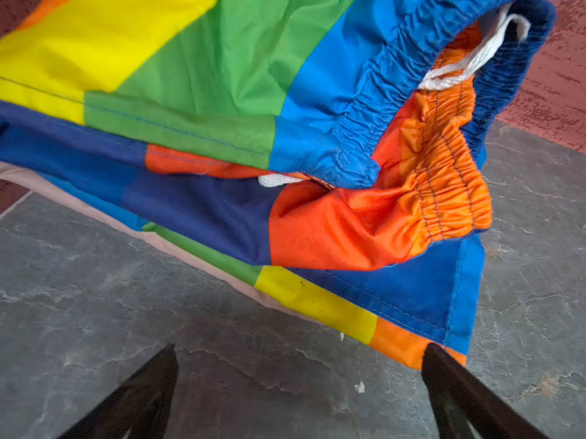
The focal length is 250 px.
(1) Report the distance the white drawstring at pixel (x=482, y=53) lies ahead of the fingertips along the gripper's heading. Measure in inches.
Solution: Approximately 4 inches.
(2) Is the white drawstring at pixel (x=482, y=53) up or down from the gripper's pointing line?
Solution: Up.
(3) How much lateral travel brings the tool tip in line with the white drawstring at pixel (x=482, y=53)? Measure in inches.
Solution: 4 inches right.
